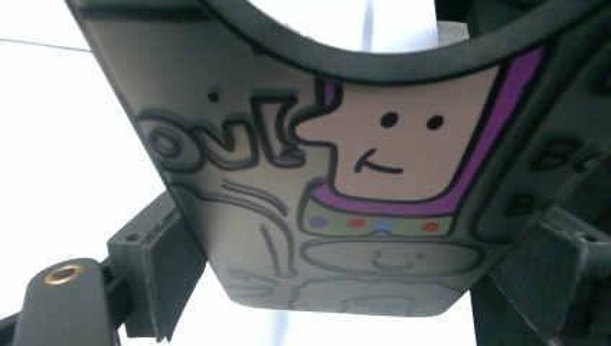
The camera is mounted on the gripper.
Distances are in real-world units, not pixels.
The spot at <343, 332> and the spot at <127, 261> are 12.3 cm apart.
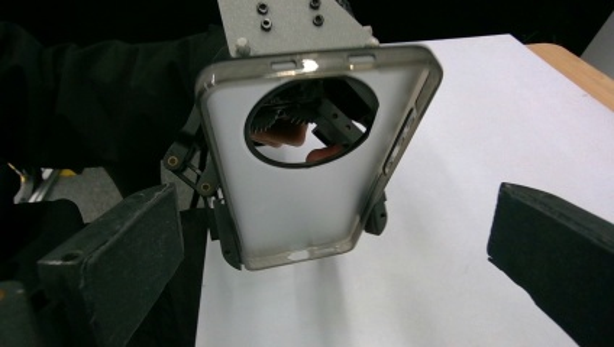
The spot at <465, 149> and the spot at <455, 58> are 22.5 cm apart.
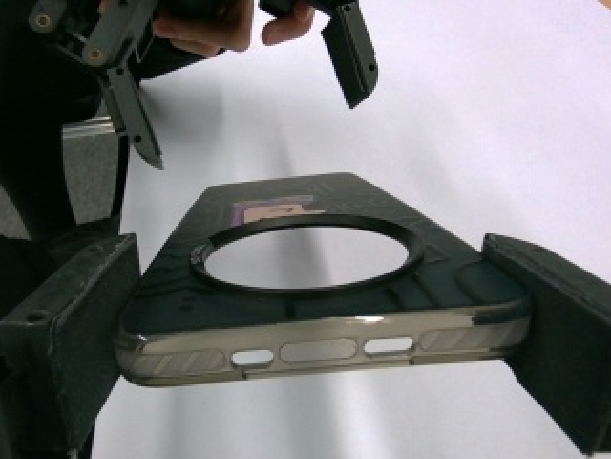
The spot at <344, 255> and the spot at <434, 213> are 7.2 cm apart.
